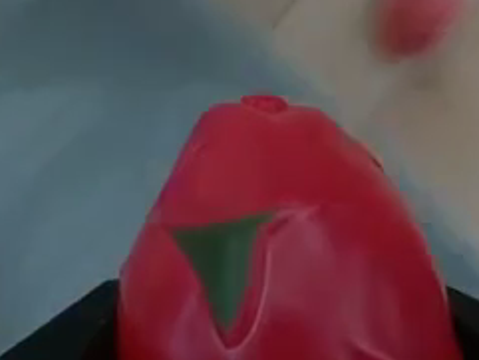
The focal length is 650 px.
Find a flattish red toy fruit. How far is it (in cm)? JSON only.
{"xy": [291, 357], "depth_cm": 7.7}
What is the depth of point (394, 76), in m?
0.225
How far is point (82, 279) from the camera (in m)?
0.233
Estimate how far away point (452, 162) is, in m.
0.242
